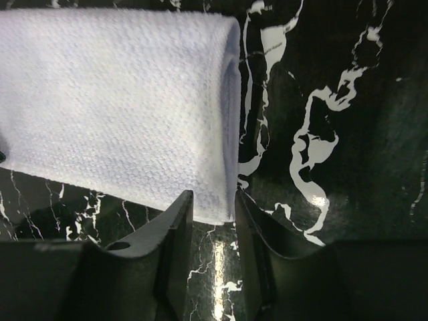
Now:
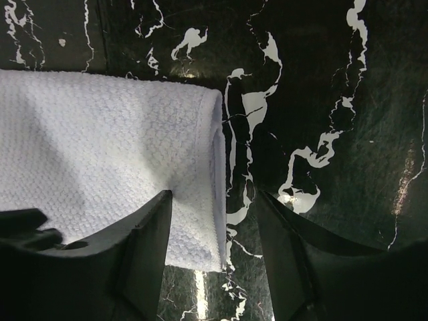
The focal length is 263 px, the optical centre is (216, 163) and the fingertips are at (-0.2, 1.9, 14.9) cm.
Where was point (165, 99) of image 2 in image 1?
[182, 25]
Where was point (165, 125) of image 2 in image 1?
[180, 50]
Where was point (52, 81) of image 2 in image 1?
[79, 12]
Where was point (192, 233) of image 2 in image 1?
[201, 175]
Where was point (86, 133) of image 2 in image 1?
[107, 67]
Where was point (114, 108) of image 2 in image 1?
[133, 36]
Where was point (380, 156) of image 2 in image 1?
[408, 96]
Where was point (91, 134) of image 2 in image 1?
[112, 67]
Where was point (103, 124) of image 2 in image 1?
[123, 53]
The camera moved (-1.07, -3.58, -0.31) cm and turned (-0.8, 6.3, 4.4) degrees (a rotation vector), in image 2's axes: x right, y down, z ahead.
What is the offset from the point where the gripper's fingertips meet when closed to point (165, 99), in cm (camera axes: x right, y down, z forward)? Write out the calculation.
Same point in image 1: (182, 25)
Lens distortion: small
With the camera's turn undone = (182, 25) rotated by (0.8, -6.3, -4.4) degrees = (141, 21)
Disparity in y = 21 - 99 = -78 px
Pixels from centre = 21 - 163 = -142 px
Depth = (focal length * move down - pixels from centre * move ahead) / disparity = (263 * (-3.58) - (-142) * (-0.31)) / (-78) = (-941.54 - 44.02) / (-78) = -985.56 / (-78) = 12.6 cm
Right of the camera = (x - centre x) * depth / focal length = (165 - 216) * 12.6 / 263 = -2.4 cm
Down from the camera = (y - centre y) * depth / focal length = (99 - 163) * 12.6 / 263 = -3.1 cm
Offset = (right, down, depth) - fingertips = (-2.4, -3.1, 12.6) - (-0.2, 1.9, 14.9) = (-2.2, -5.0, -2.3) cm
If I closed now, would that point be between the fingertips? no
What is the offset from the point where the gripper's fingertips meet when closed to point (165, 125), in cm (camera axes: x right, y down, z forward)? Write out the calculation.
Same point in image 1: (180, 50)
Lens distortion: small
With the camera's turn undone = (180, 50) rotated by (0.8, -6.3, -4.4) degrees = (141, 47)
Disparity in y = 47 - 125 = -78 px
Pixels from centre = 47 - 163 = -116 px
Depth = (focal length * move down - pixels from centre * move ahead) / disparity = (263 * (-3.58) - (-116) * (-0.31)) / (-78) = (-941.54 - 35.96) / (-78) = -977.5 / (-78) = 12.5 cm
Right of the camera = (x - centre x) * depth / focal length = (165 - 216) * 12.5 / 263 = -2.4 cm
Down from the camera = (y - centre y) * depth / focal length = (125 - 163) * 12.5 / 263 = -1.8 cm
Offset = (right, down, depth) - fingertips = (-2.4, -1.8, 12.5) - (-0.2, 1.9, 14.9) = (-2.2, -3.7, -2.4) cm
If I closed now, would that point be between the fingertips? no
